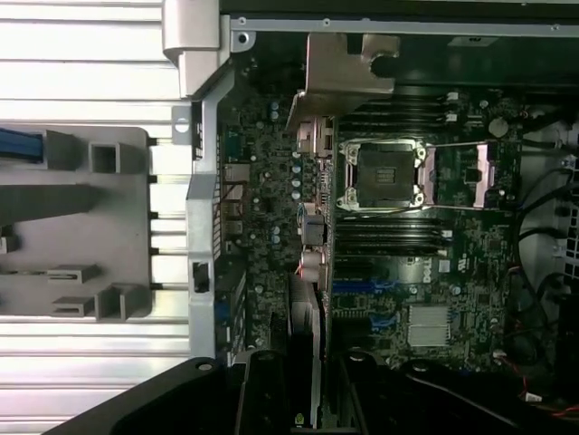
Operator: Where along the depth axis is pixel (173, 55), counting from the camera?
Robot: Pixel (173, 55) sits 8.7 inches from the camera.
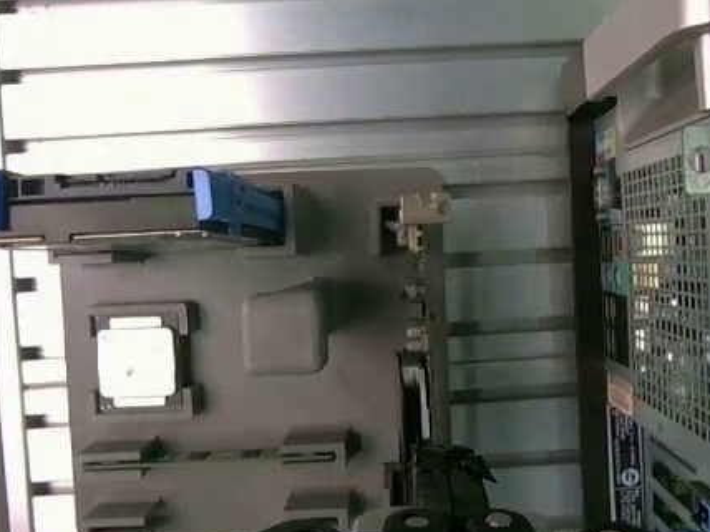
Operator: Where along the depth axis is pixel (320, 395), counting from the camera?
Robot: Pixel (320, 395) sits 14.9 inches from the camera.
